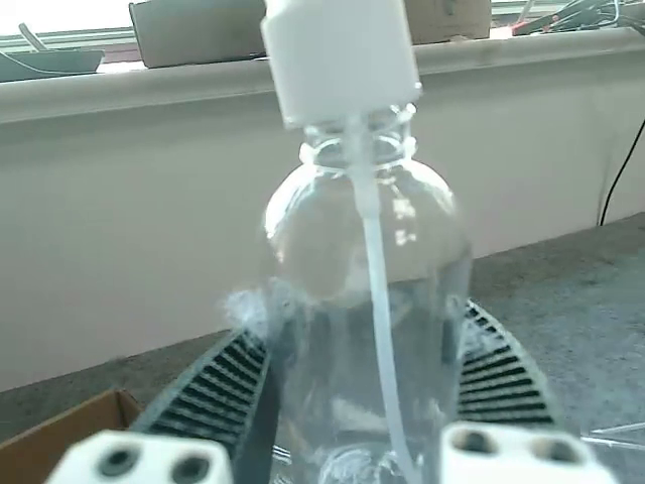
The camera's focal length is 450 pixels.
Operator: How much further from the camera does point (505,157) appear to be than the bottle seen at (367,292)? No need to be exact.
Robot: 481 mm.
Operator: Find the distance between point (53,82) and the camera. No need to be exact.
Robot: 359 mm.
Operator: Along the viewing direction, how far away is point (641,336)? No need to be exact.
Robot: 387 mm.
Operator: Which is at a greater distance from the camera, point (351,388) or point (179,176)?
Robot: Point (179,176).
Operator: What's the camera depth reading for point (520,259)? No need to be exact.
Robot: 570 mm.
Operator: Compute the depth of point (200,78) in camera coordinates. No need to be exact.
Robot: 393 mm.
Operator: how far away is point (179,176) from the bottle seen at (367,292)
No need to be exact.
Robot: 390 mm.
